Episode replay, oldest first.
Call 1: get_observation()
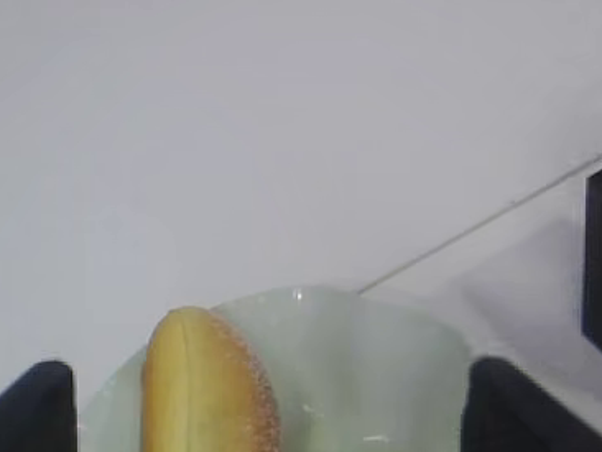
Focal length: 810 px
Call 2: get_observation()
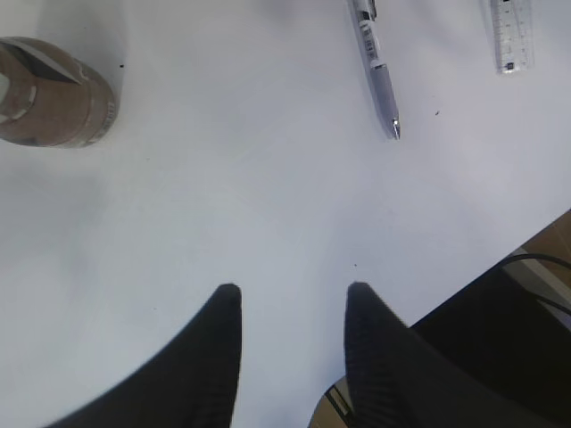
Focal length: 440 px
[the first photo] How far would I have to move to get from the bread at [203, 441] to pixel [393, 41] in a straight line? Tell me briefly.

Straight-line distance, the bread at [203, 441] to pixel [393, 41]: 38.0 cm.

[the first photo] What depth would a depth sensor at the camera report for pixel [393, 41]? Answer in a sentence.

The range from the camera to pixel [393, 41] is 62.5 cm.

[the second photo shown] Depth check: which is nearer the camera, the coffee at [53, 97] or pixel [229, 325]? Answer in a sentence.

Looking at the coffee at [53, 97] and pixel [229, 325], what sits nearer the lens is pixel [229, 325].

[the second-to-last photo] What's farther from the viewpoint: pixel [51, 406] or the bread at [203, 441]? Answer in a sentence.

Comparing the bread at [203, 441] and pixel [51, 406], the more distant object is the bread at [203, 441].

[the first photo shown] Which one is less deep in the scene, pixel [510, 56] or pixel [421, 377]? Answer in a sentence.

Of the two, pixel [510, 56] and pixel [421, 377], the one nearest the camera is pixel [421, 377].

